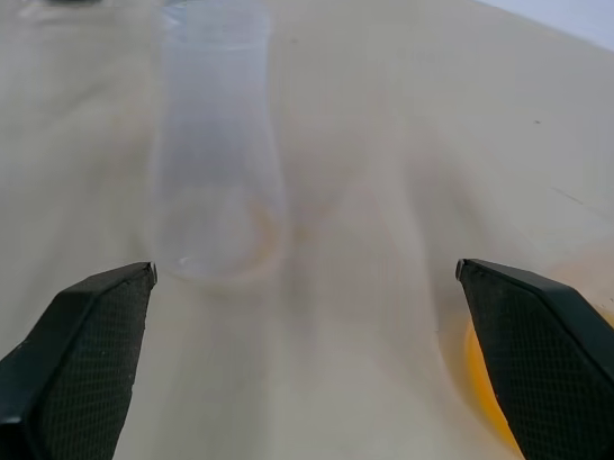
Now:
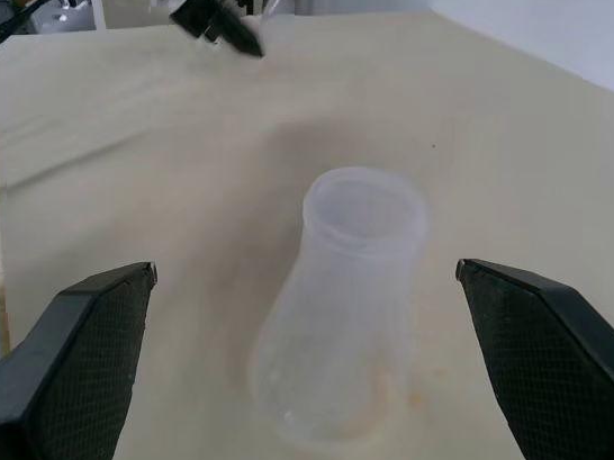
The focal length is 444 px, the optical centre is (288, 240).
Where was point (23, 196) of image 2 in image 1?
out of view
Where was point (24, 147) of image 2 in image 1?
out of view
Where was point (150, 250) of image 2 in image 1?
[10, 175]
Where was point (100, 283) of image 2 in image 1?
on the gripper
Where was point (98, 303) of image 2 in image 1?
on the gripper
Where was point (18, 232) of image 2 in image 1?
out of view
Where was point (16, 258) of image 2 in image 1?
out of view
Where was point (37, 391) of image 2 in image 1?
on the gripper
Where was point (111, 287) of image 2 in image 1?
on the gripper
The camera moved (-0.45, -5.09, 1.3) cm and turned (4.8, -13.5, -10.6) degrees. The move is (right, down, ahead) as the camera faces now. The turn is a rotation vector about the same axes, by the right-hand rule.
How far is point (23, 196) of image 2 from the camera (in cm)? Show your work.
Match in image 1: out of view, so can't triangulate
Estimated depth: about 36.2 cm
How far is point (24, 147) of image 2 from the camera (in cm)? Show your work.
Match in image 1: out of view, so can't triangulate
Estimated depth: about 41.6 cm
